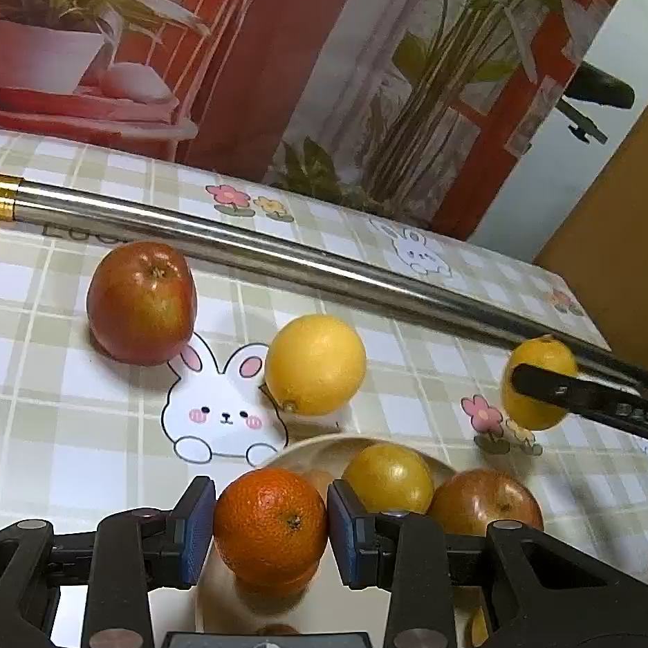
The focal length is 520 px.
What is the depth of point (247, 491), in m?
0.140
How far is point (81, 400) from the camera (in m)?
0.251
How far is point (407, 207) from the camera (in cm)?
76.3
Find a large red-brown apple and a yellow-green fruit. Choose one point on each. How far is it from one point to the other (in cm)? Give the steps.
Large red-brown apple: pixel (140, 304), depth ≈ 24.6 cm
Yellow-green fruit: pixel (317, 357), depth ≈ 27.0 cm
Difference in the image plane ≈ 9.1 cm
Depth difference = 27.0 - 24.6 = 2.4 cm
Total distance = √(difference in the image plane² + depth difference²) = √(9.1² + 2.4²) = 9.4 cm
